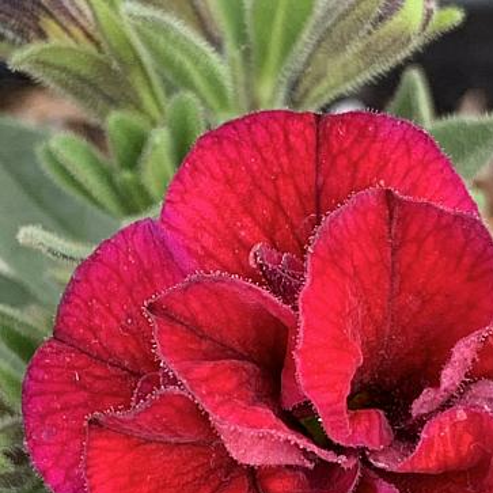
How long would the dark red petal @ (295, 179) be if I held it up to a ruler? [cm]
1.7
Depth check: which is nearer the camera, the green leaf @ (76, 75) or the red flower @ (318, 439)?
red flower
